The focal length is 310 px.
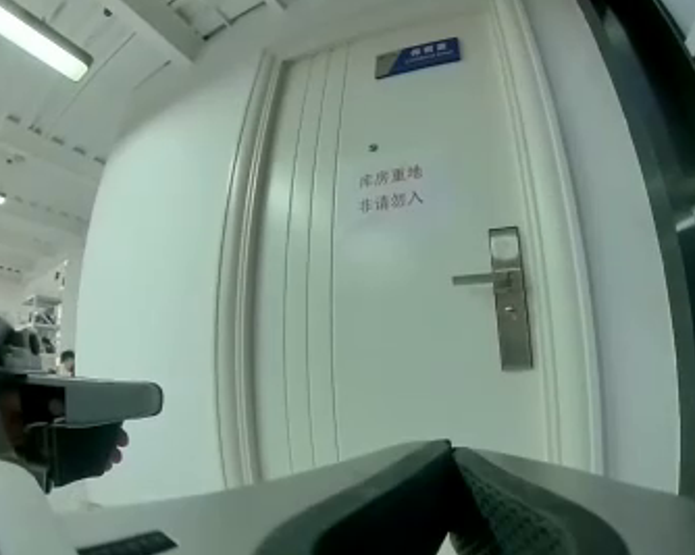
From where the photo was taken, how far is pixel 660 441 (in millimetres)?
380

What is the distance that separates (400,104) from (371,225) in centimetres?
40.1

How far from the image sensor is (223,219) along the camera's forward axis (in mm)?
1076

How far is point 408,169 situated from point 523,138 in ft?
1.04

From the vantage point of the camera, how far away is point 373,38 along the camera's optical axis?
3.401 feet

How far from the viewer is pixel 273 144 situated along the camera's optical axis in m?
1.12

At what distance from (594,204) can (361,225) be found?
0.60 m

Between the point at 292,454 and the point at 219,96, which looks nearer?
the point at 292,454

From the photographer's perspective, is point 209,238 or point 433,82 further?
point 209,238

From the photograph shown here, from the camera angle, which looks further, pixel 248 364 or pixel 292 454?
pixel 248 364

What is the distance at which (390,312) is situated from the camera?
0.78 m

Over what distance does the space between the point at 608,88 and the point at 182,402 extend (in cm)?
161.1

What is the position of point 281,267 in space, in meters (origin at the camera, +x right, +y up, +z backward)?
(-0.194, 0.031, -0.975)

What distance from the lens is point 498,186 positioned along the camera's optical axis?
70.4cm

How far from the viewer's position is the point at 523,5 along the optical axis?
2.439ft

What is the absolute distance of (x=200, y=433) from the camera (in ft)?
3.19

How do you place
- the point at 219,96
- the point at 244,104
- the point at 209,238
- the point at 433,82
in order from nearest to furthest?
the point at 433,82, the point at 209,238, the point at 244,104, the point at 219,96

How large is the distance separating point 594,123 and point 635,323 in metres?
0.52

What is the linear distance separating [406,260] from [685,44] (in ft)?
2.91

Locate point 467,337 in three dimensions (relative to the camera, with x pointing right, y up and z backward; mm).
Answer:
(267, -140, -672)

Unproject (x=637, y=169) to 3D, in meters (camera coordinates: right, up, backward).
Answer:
(0.656, 0.277, -0.506)

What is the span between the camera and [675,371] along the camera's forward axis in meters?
0.39

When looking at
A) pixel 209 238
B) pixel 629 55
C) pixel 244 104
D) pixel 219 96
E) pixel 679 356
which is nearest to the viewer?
pixel 679 356
